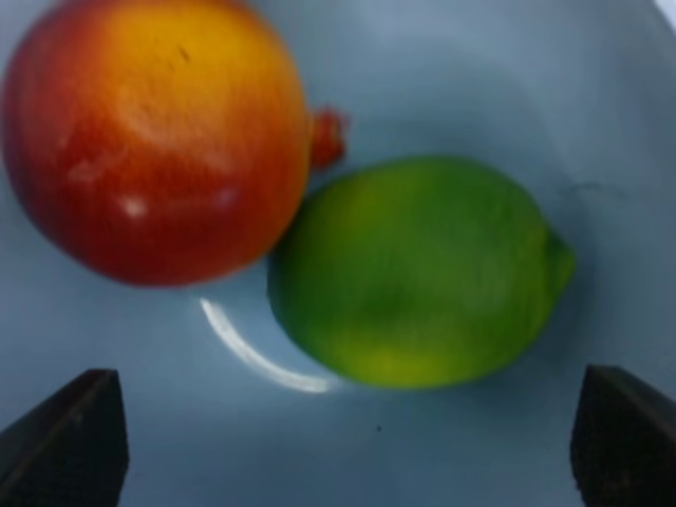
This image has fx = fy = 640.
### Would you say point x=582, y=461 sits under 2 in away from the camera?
No.

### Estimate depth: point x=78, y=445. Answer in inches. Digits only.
3.8

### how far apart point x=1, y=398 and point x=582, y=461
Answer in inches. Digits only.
6.7

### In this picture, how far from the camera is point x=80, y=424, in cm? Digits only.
9.7

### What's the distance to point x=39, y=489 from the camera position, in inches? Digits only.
3.3

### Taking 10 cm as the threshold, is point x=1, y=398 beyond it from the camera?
Yes.

